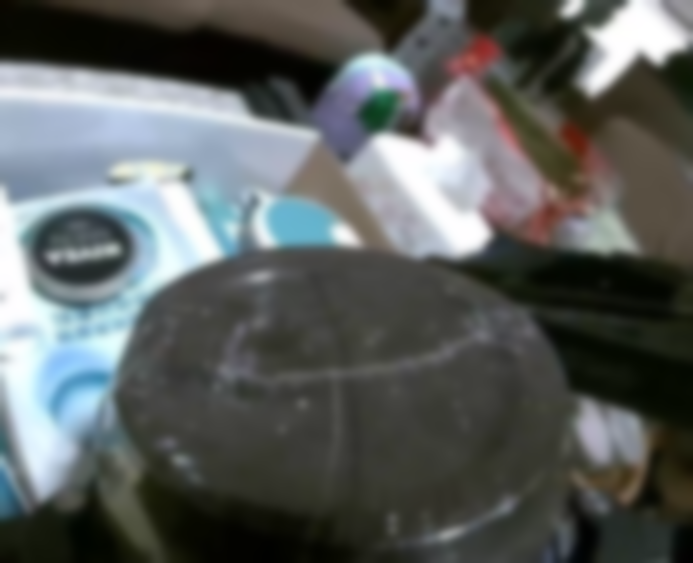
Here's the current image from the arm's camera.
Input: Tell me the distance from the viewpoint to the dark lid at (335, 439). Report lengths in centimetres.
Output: Maybe 7.2 centimetres.
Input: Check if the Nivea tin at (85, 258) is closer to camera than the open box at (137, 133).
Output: yep
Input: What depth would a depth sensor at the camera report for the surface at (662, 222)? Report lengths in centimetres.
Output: 133.2 centimetres, roughly.
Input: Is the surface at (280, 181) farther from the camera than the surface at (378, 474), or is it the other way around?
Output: The surface at (280, 181).
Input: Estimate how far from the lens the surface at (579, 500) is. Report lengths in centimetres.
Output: Around 8.0 centimetres.
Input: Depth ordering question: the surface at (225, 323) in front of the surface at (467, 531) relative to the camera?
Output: nope
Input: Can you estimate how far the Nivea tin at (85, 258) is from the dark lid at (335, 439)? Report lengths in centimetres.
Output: I'd say 18.0 centimetres.
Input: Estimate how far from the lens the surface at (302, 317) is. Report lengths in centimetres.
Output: 9.5 centimetres.
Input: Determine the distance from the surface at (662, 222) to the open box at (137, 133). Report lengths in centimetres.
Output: 162.1 centimetres
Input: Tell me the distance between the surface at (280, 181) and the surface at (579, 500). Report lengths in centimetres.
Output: About 33.9 centimetres.
